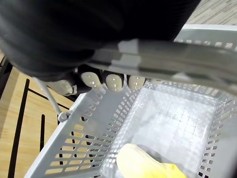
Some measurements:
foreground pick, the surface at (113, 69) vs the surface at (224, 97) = surface at (113, 69)
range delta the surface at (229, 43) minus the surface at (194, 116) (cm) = -12
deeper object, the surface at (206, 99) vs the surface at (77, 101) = surface at (206, 99)
